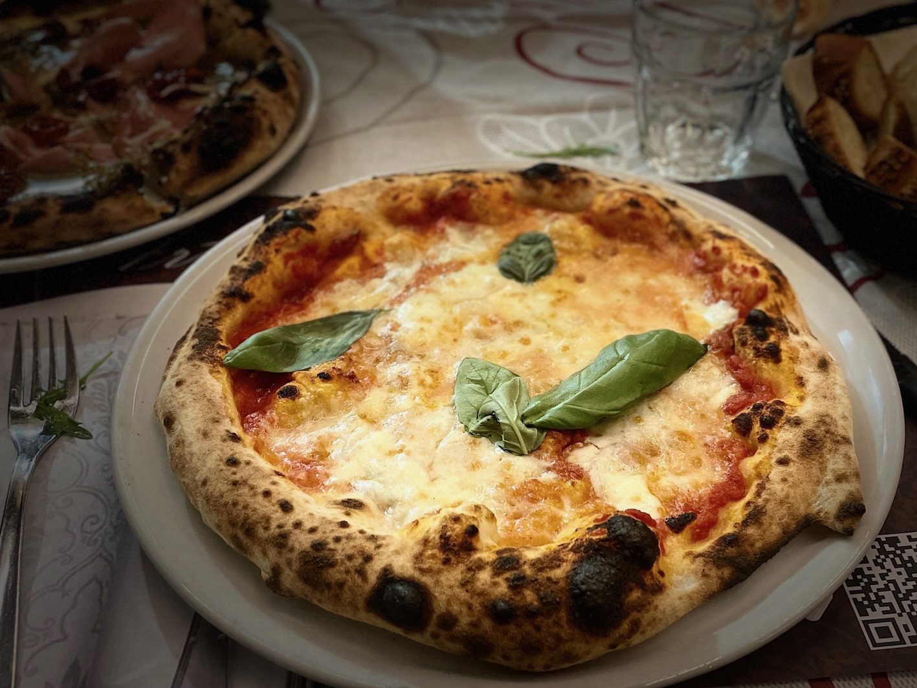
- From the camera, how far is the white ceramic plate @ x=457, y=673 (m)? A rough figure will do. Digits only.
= 0.41
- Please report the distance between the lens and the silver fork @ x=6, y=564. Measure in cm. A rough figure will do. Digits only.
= 45
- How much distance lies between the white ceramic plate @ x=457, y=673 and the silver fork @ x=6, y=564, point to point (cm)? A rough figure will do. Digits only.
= 20
